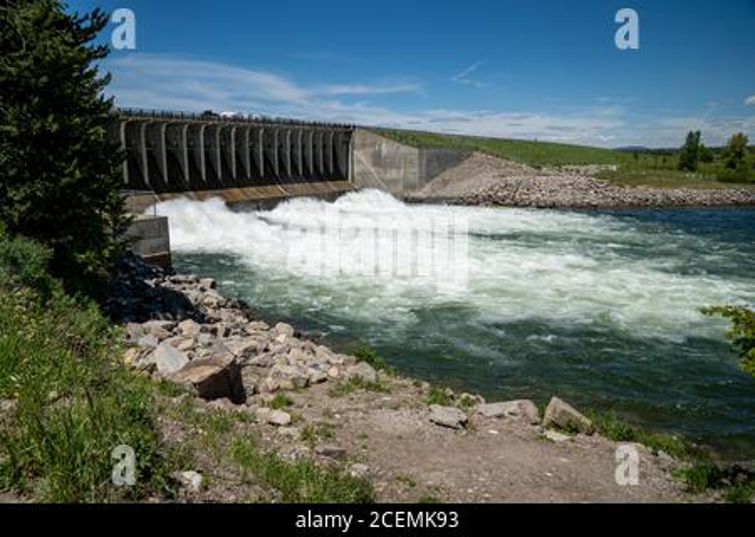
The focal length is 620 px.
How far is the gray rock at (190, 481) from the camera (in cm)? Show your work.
Edge pixels: (173, 477), (203, 477)
Actual size ≈ 31.6 cm
Apparent size = 203 − 173 = 30 px
Distance from the camera = focal length × actual size ÷ apparent size = 620 × 31.6 ÷ 30 = 653.1 cm
